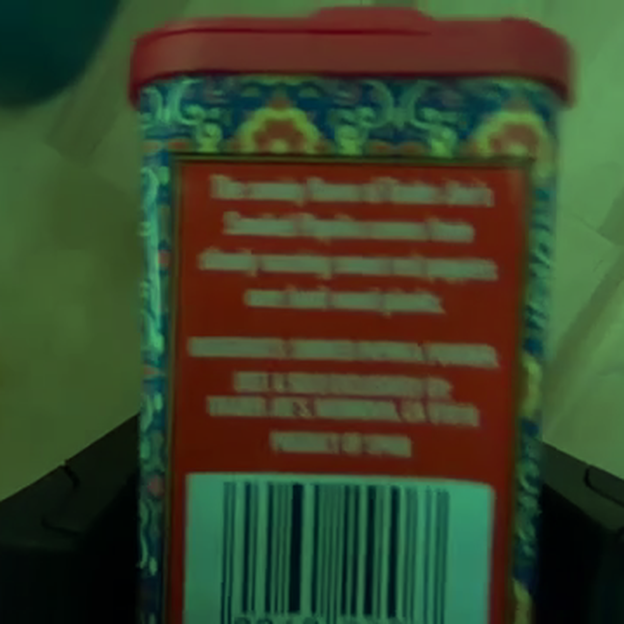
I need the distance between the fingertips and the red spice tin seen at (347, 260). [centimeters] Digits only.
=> 5.8
